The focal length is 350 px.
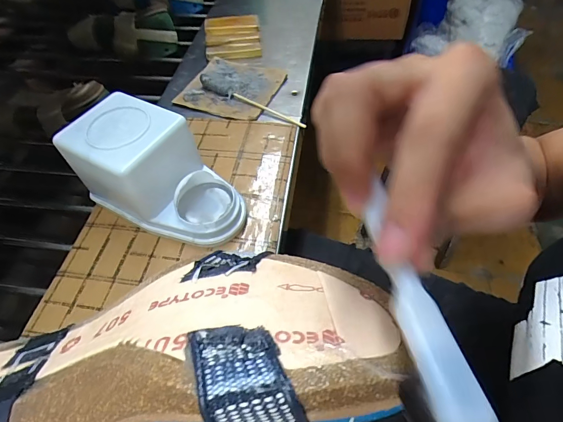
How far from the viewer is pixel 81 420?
13.6cm

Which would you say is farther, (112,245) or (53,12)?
(53,12)

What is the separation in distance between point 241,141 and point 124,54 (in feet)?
1.410

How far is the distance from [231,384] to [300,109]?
0.474 m

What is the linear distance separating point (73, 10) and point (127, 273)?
907 mm

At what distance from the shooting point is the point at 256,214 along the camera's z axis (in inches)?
16.06

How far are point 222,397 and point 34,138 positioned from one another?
0.646m

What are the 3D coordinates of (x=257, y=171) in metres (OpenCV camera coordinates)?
(-0.031, -0.051, 0.450)

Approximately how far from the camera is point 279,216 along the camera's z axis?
1.343 feet

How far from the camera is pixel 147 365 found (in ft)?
0.402

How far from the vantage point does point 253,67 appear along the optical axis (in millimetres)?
605

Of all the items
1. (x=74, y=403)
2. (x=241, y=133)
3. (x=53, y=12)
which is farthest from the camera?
(x=53, y=12)

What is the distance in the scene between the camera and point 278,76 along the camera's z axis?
572mm

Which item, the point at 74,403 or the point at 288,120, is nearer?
the point at 74,403

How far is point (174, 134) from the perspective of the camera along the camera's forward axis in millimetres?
359

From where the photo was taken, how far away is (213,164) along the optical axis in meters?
0.466

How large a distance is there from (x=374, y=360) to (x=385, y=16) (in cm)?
146.9

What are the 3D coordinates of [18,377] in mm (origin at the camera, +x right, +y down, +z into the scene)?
(-126, 80, 166)

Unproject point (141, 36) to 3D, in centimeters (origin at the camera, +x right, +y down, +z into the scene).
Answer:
(-28.5, -35.8, 70.7)

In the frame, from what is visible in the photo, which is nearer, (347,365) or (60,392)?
(347,365)

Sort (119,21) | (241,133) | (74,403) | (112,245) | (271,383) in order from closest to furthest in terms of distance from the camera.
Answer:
(271,383)
(74,403)
(112,245)
(241,133)
(119,21)

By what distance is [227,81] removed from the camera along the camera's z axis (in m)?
0.587

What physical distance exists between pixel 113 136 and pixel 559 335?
387mm
